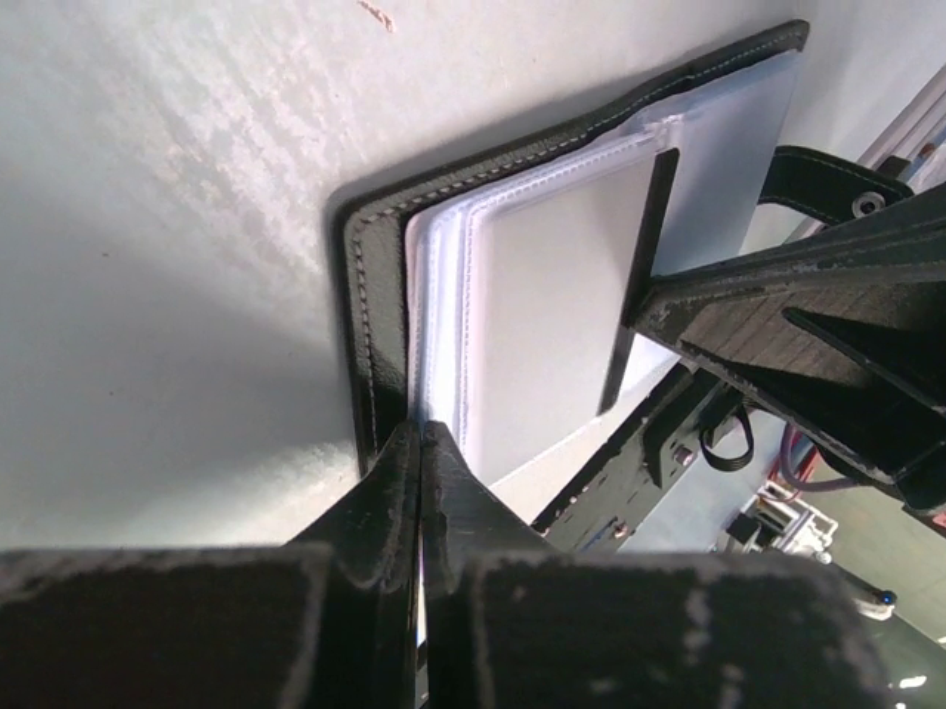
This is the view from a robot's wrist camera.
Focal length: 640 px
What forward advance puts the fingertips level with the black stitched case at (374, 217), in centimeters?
~0.6 cm.

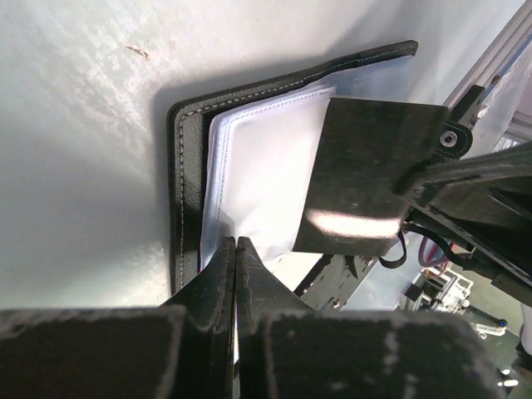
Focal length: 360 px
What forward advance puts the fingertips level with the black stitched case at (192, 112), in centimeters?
~0.8 cm.

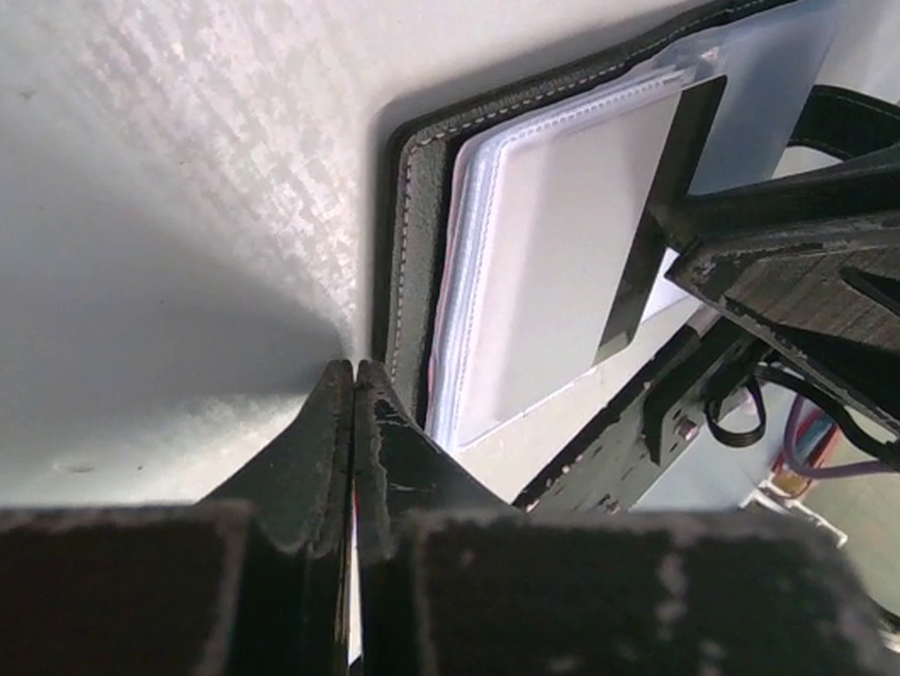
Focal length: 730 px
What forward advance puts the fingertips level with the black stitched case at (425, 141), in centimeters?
~1.6 cm.

